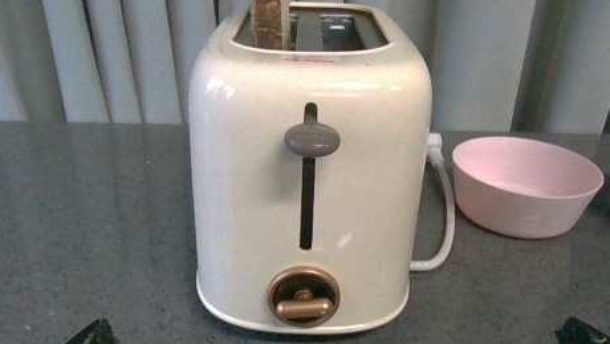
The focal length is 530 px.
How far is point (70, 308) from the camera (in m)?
0.341
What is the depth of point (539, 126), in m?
0.654
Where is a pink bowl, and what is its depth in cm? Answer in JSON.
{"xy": [517, 201], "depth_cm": 39.3}
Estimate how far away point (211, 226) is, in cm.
28.0
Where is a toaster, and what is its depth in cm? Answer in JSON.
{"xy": [309, 133], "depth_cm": 22.2}
